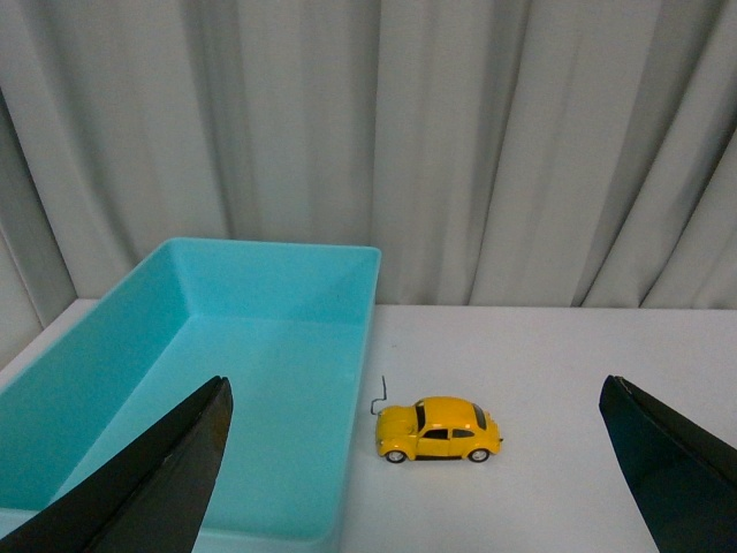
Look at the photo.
The toy @ (438, 427) — depth?
1. 62.0 centimeters 2. 13.2 centimeters 3. 37.0 centimeters 4. 22.1 centimeters
3

Is it the case that pixel (594, 130) is closer to the camera than pixel (546, 490)?
1. No 2. Yes
1

Please tell me the depth of pixel (59, 520) as seen from the camera.
1. 1.4 centimeters 2. 0.7 centimeters 3. 2.9 centimeters 4. 6.1 centimeters
4

Compare the depth of pixel (388, 529) and pixel (310, 28). Which is farther?
1. pixel (310, 28) 2. pixel (388, 529)
1

Which sits in front relative to the camera, pixel (623, 97) or pixel (533, 480)?
1. pixel (533, 480) 2. pixel (623, 97)
1

